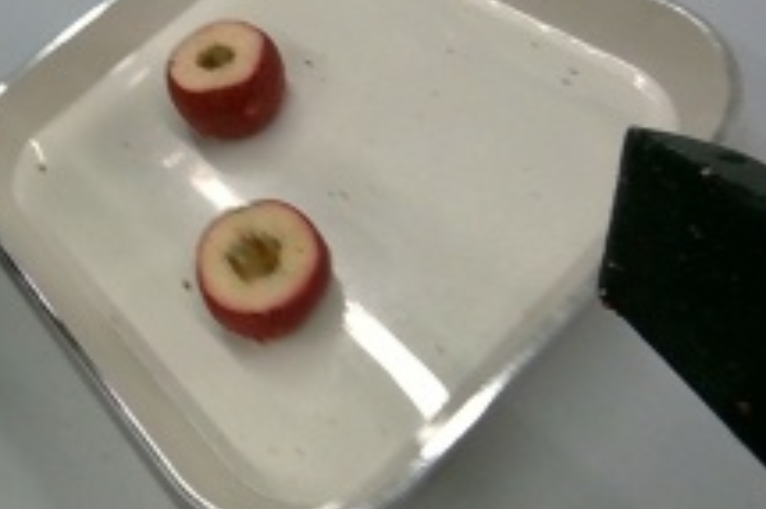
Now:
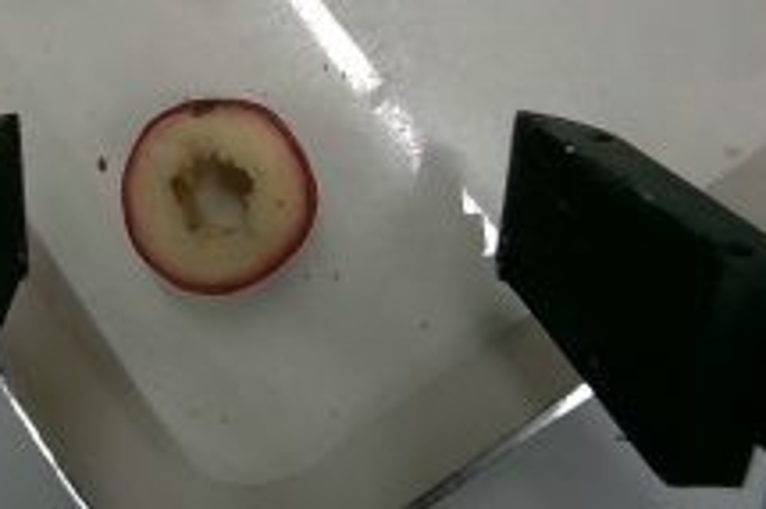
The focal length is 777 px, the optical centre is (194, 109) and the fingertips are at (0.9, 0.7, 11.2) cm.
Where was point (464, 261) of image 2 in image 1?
[460, 300]
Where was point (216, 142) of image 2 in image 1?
[253, 224]
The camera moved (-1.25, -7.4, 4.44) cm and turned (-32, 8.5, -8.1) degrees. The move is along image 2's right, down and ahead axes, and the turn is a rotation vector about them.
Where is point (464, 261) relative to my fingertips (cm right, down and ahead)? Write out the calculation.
Match in image 1: (460, 300)
Lens distortion: small
Without the rotation = (460, 300) rotated by (32, -8.5, 8.1) degrees = (339, -117)
Disparity in y = -117 - 261 = -378 px
Pixels from centre = -117 - 109 = -226 px
Depth = (focal length × move down - pixels from centre × move ahead) / disparity = (777 × (-7.4) - (-226) × 4.44) / (-378) = (-5749.8 - (-1003.44)) / (-378) = -4746.36 / (-378) = 12.6 cm
Right of the camera = (x - centre x) × depth / focal length = (464 - 194) × 12.6 / 777 = 4.4 cm
Down from the camera = (y - centre y) × depth / focal length = (261 - 109) × 12.6 / 777 = 2.5 cm
From the fingertips = (right, down, depth) - fingertips = (4.4, 2.5, 12.6) - (0.9, 0.7, 11.2) = (3.5, 1.8, 1.4) cm
Would closing now pinch that exact spot? no
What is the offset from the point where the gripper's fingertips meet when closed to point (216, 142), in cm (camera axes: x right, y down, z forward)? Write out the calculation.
Match in image 1: (253, 224)
Lens distortion: small
Without the rotation = (253, 224) rotated by (32, -8.5, 8.1) degrees = (150, -230)
Disparity in y = -230 - 142 = -372 px
Pixels from centre = -230 - 109 = -339 px
Depth = (focal length × move down - pixels from centre × move ahead) / disparity = (777 × (-7.4) - (-339) × 4.44) / (-372) = (-5749.8 - (-1505.16)) / (-372) = -4244.64 / (-372) = 11.4 cm
Right of the camera = (x - centre x) × depth / focal length = (216 - 194) × 11.4 / 777 = 0.3 cm
Down from the camera = (y - centre y) × depth / focal length = (142 - 109) × 11.4 / 777 = 0.5 cm
From the fingertips = (right, down, depth) - fingertips = (0.3, 0.5, 11.4) - (0.9, 0.7, 11.2) = (-0.6, -0.2, 0.2) cm
Would closing now pinch that exact spot? yes
